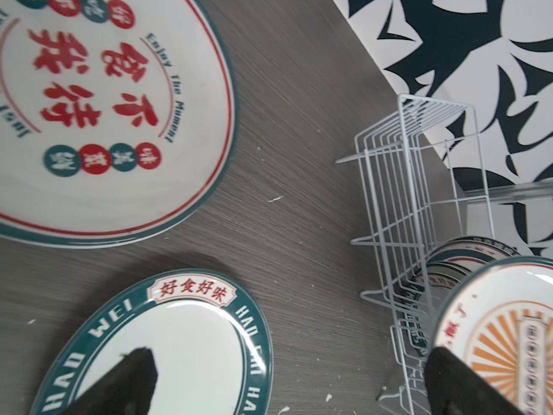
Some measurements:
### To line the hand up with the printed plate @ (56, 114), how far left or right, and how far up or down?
The horizontal and vertical correction to target the printed plate @ (56, 114) is 13.7 centimetres left and 5.8 centimetres up.

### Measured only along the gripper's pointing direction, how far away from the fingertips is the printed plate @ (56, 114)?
Along the tool axis, the printed plate @ (56, 114) sits beyond the tool tip by 11.1 centimetres.

